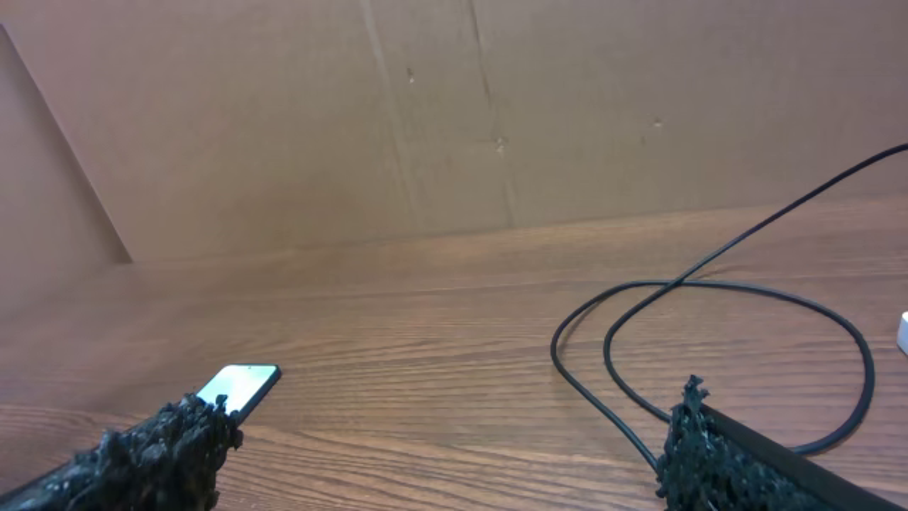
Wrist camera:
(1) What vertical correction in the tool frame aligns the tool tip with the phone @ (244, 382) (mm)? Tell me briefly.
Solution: It's 229 mm down in the gripper's frame.
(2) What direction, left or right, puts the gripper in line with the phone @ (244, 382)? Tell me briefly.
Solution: Pretty sure it's left.
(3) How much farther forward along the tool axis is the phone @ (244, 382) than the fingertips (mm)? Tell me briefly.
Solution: Roughly 282 mm ahead of the tips.
